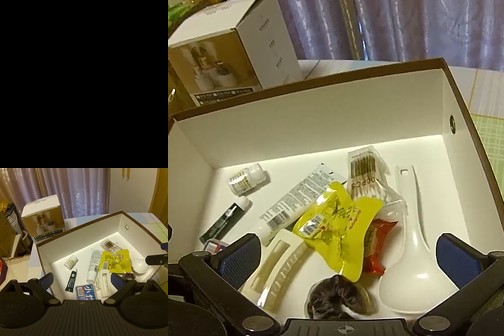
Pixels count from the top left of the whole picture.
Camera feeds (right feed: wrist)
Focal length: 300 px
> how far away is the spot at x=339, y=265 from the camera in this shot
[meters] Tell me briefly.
Its depth is about 0.279 m.
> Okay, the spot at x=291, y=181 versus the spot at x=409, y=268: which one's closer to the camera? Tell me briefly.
The spot at x=409, y=268 is in front.
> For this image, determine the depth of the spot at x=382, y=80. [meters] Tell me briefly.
About 0.313 m from the camera.
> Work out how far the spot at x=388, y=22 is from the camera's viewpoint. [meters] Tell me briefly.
It's about 1.294 m away.
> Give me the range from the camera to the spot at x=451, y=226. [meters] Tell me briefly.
It's roughly 0.298 m from the lens.
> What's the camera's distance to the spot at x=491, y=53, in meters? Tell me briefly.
Looks like 1.208 m.
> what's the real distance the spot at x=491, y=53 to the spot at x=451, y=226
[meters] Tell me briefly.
~1.242 m
